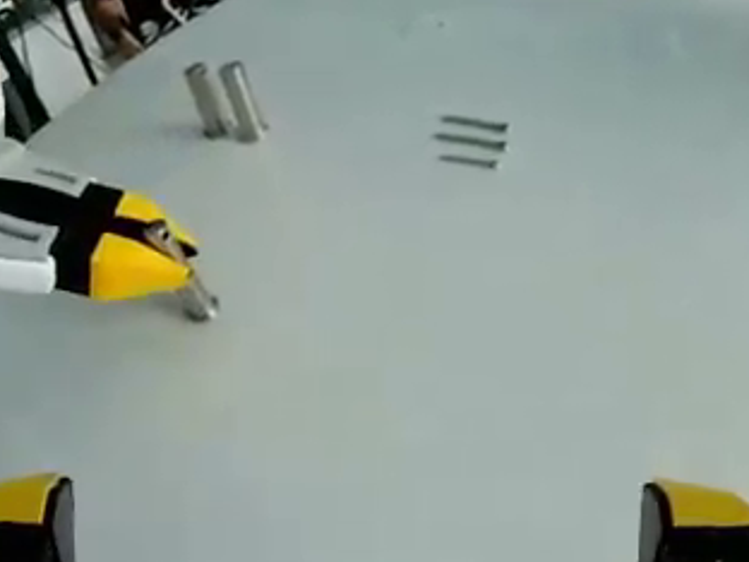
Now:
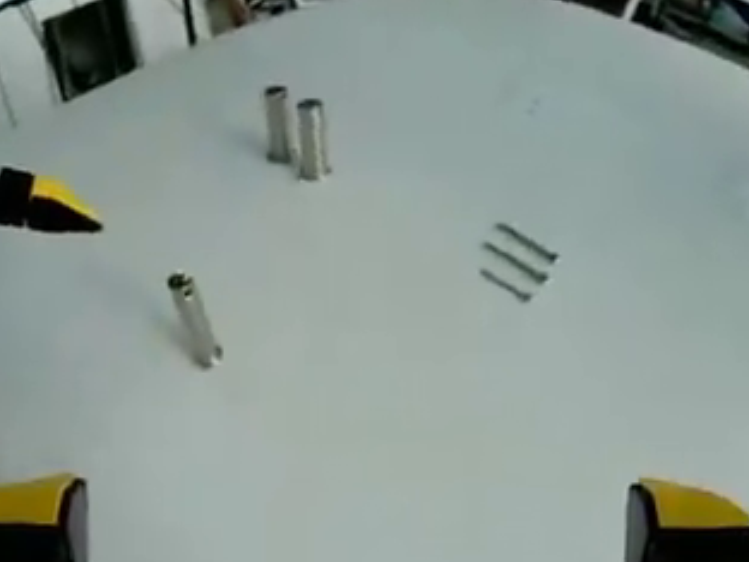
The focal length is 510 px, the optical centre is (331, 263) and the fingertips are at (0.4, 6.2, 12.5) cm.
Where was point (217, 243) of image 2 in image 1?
[184, 221]
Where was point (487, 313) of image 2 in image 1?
[456, 189]
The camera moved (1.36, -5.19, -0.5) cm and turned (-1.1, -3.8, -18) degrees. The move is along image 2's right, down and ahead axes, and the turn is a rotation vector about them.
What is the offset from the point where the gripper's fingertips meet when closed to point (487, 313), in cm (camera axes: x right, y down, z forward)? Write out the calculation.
Same point in image 1: (456, 189)
Lens distortion: small
Without the rotation = (456, 189) rotated by (1.1, 3.8, 18) degrees = (511, 226)
Parallax in y = 226 − 313 = -87 px
Pixels from centre = 226 − 263 = -37 px
Depth = (focal length × move down − pixels from centre × move ahead) / parallax = (510 × (-5.19) − (-37) × (-0.5)) / (-87) = (-2646.9 − 18.5) / (-87) = -2665.4 / (-87) = 30.6 cm
Right of the camera ≈ 9.8 cm
Down from the camera ≈ 3.2 cm
From the fingertips = (right, down, depth) − fingertips = (9.8, 3.2, 30.6) − (0.4, 6.2, 12.5) = (9.4, -3.0, 18.1) cm
Between the fingers? no
